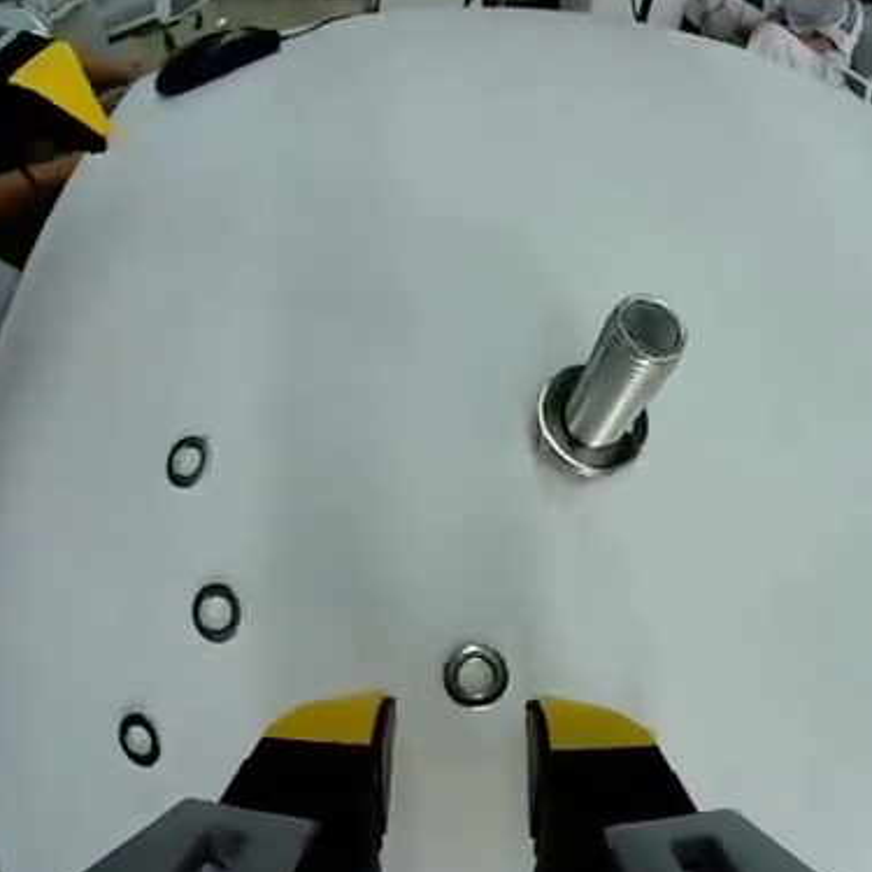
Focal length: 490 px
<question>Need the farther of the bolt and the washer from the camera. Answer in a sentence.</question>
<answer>Of the bolt and the washer, the camera is farther from the washer.</answer>
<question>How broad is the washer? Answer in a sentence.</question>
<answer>Width-wise, the washer comes in at 19mm.</answer>
